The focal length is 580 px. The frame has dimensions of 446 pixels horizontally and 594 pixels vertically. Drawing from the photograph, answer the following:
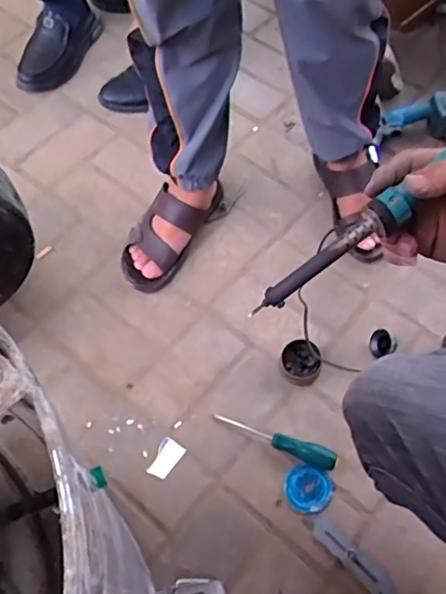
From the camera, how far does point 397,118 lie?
1.117 m

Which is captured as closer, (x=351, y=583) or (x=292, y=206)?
(x=351, y=583)

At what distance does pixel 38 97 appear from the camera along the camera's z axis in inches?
48.38

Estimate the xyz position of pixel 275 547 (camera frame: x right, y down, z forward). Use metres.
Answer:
(0.071, 0.341, 0.779)

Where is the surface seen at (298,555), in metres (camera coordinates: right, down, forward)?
(0.102, 0.349, 0.772)

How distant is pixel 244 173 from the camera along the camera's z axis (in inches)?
43.37

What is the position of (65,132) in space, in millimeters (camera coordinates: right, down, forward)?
(-316, -330, 1181)

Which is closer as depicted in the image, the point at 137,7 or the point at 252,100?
the point at 137,7

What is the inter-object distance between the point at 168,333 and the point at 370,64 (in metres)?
0.504

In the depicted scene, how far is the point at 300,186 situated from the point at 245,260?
199mm

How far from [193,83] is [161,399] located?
18.39 inches

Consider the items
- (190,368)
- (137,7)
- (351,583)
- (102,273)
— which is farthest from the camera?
(102,273)

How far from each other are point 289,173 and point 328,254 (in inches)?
29.06

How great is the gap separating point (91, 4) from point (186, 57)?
68.1 centimetres

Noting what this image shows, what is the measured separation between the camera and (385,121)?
109.2 centimetres

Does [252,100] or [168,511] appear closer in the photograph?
[168,511]

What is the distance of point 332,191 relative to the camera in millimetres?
1020

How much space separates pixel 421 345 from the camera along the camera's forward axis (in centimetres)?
92.1

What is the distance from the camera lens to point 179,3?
66.5 centimetres

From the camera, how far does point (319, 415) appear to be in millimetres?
865

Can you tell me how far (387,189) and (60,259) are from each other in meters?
0.745

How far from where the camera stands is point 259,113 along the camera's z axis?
1212 millimetres

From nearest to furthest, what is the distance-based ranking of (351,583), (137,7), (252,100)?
(137,7) < (351,583) < (252,100)
